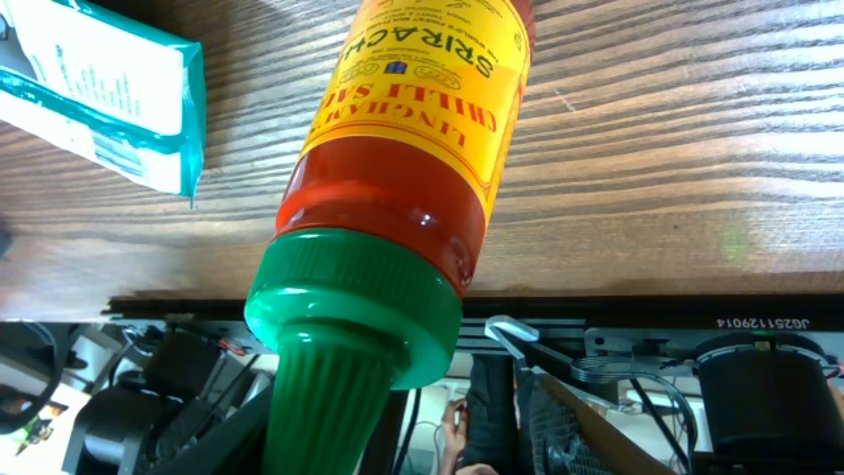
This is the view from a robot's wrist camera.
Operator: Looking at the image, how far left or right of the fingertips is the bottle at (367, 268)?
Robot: Left by 0.9 centimeters.
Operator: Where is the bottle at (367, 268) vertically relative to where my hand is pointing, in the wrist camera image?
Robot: Up by 3.5 centimeters.
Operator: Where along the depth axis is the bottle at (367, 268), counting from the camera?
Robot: About 7.5 centimeters.
